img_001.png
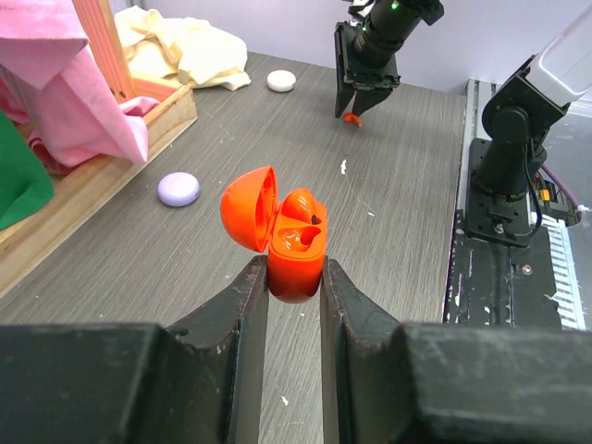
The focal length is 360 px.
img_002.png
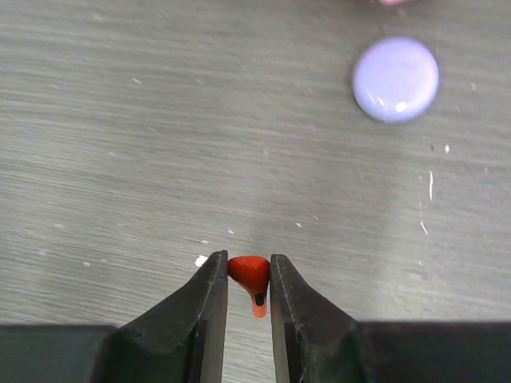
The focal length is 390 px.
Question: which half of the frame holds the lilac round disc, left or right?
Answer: right

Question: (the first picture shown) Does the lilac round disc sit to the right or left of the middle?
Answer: left

